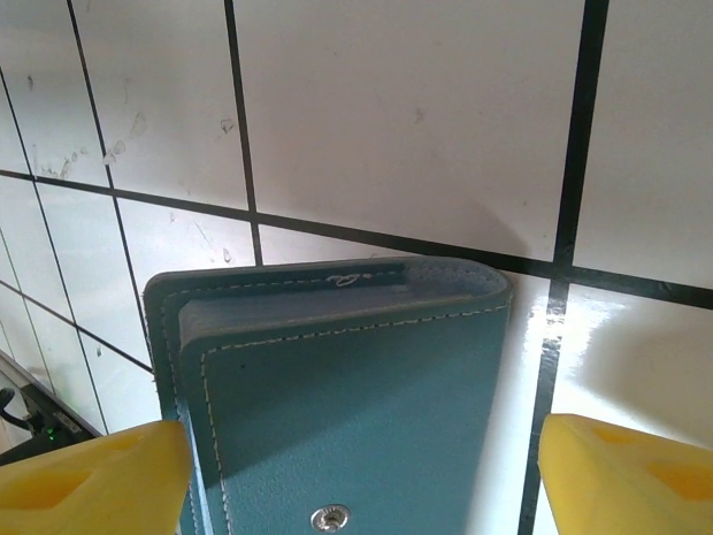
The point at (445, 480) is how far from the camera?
~11.3 cm.
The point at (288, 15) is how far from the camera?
~12.2 cm.
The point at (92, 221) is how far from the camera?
~23.7 cm.
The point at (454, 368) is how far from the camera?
~10.0 cm.
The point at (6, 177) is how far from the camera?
~29.9 cm.
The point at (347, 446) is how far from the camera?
~9.5 cm.
